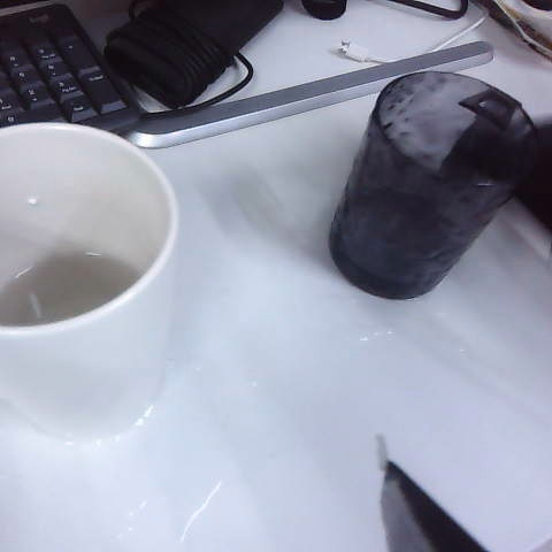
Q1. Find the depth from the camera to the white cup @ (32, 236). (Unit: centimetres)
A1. That's 21.6 cm.

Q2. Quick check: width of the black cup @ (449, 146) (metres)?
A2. 0.066 m or so.

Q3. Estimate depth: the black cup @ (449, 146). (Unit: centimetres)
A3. Roughly 22.8 cm.

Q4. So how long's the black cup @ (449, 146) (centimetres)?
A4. close to 11.8 cm

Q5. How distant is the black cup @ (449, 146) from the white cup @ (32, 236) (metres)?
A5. Roughly 0.181 m in a straight line.

